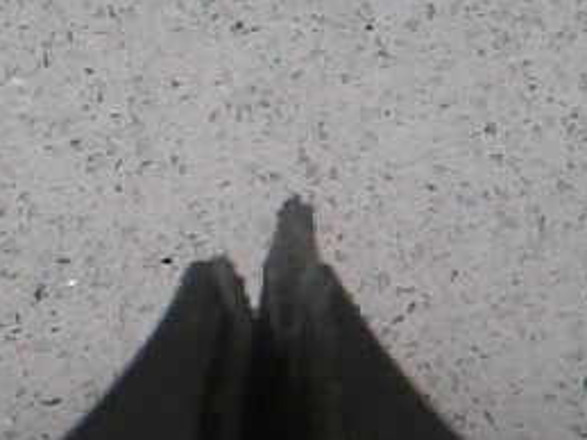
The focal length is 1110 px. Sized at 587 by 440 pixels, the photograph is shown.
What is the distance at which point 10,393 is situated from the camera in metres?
0.244

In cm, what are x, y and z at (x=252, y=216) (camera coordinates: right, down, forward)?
(-0.9, -0.1, 25.9)

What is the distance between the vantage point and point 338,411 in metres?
0.089

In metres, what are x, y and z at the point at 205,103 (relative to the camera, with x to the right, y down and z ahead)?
(-0.022, -0.028, 0.270)

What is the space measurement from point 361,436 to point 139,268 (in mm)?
174

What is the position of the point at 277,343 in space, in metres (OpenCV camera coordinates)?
(-0.002, 0.012, 0.115)

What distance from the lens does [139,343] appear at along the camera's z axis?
249 millimetres

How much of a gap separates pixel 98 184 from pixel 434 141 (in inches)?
3.18

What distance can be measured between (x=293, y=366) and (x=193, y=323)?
0.010 m

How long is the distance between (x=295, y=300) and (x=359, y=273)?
143mm

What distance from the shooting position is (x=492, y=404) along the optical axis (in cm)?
24.6

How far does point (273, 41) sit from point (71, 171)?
6.0 cm

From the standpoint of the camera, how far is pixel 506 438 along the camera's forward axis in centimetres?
24.4

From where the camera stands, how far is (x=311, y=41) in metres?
0.277

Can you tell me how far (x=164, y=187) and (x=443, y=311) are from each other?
0.070m

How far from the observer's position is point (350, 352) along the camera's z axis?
0.100 m

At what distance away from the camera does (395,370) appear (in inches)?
3.83

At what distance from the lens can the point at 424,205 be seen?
26.2 cm
